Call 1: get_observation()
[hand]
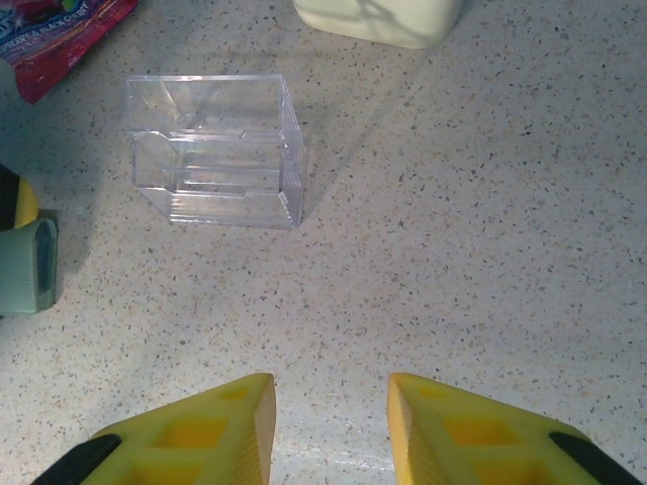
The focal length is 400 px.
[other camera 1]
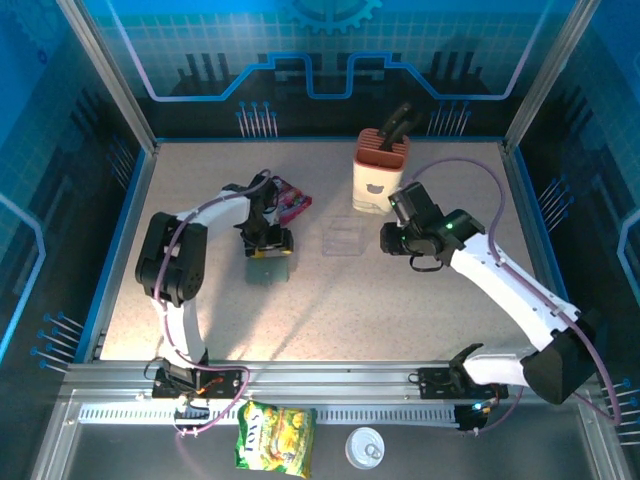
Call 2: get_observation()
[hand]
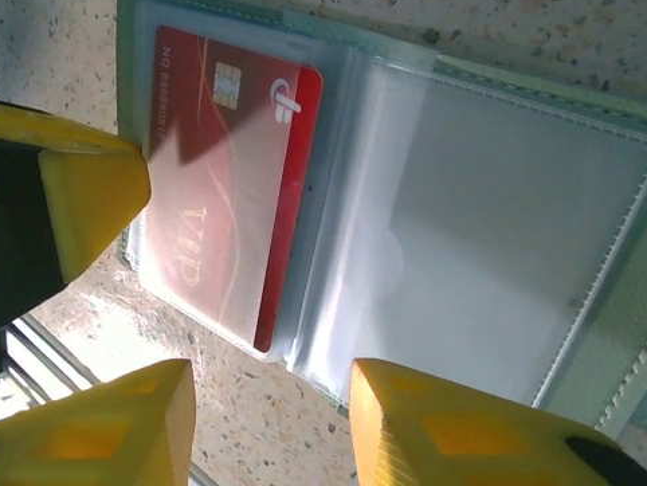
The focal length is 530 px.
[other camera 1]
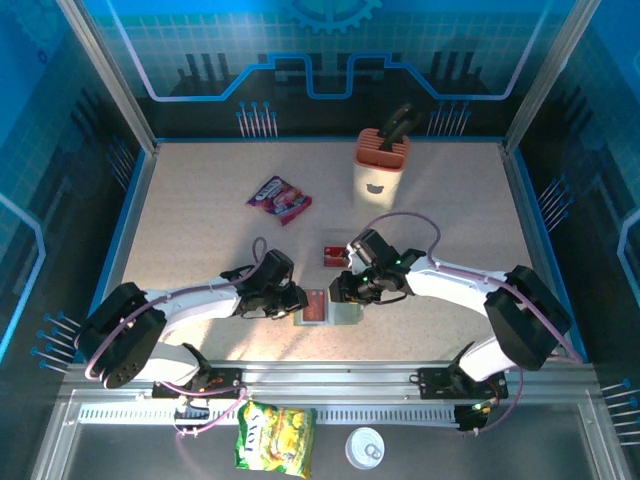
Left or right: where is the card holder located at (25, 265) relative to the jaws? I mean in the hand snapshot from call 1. Left!
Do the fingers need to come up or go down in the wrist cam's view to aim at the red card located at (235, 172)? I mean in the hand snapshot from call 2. It's up.
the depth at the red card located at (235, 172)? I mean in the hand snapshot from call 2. Around 5.6in.
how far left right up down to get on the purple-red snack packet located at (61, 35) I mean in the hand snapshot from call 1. Move 7.7in left and 3.3in up to align with the purple-red snack packet located at (61, 35).
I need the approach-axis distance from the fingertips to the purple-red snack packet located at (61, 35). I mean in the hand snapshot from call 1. The purple-red snack packet located at (61, 35) is 10.1in ahead.
